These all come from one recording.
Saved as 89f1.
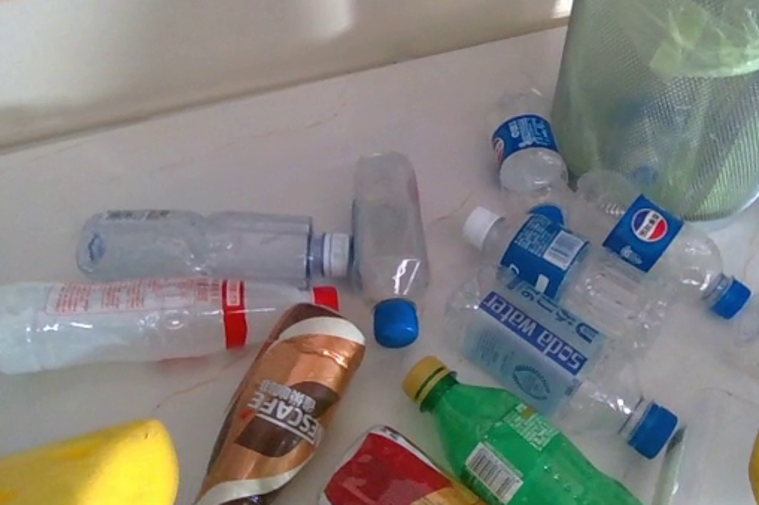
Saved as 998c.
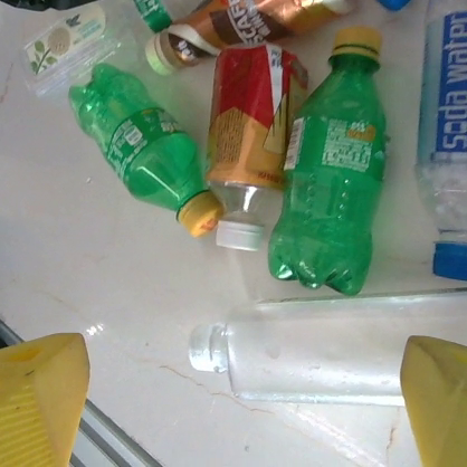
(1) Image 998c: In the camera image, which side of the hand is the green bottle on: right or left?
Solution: Right.
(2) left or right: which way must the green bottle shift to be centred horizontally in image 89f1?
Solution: Left.
